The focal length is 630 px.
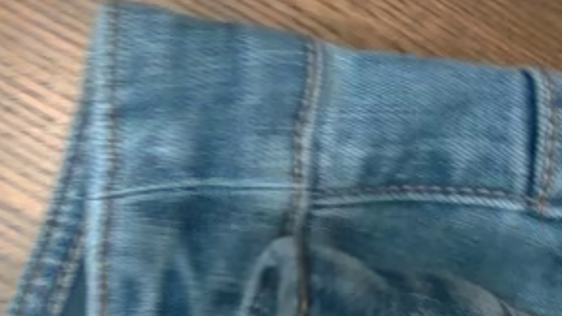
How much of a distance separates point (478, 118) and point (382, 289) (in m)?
0.04

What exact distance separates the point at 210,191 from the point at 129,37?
0.118ft

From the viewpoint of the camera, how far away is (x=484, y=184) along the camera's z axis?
130 mm

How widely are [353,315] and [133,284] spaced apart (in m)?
0.04

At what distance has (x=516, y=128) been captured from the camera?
131 mm

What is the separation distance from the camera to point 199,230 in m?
0.12

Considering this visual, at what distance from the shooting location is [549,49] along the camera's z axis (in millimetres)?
142

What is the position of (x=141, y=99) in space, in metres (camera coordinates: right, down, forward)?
(-0.028, -0.012, 0.126)

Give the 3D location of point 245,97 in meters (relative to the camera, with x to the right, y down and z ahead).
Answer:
(-0.007, -0.012, 0.127)

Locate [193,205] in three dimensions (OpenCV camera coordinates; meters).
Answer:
(-0.018, 0.010, 0.124)

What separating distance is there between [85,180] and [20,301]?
1.09 inches

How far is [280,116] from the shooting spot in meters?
0.13

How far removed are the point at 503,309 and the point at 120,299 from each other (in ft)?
0.25

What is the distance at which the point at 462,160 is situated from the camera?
0.426 ft

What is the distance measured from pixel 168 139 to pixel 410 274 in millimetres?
56

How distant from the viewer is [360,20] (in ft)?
0.45

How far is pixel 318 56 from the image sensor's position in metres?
0.13

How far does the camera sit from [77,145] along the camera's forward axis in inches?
4.96
